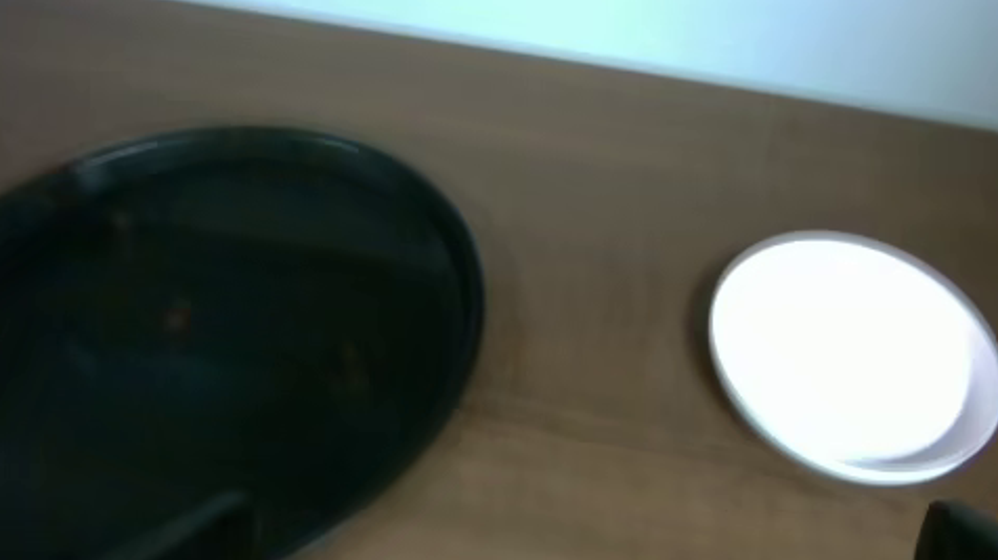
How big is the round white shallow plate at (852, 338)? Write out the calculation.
Real size ≈ 19.2 cm
Edge pixels: (716, 289), (995, 429)
Size in pixels = √((995 − 716)² + (429 − 289)²) = 312 px
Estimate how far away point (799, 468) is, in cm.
40.8
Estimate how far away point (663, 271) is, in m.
0.505
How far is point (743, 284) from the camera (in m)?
0.481
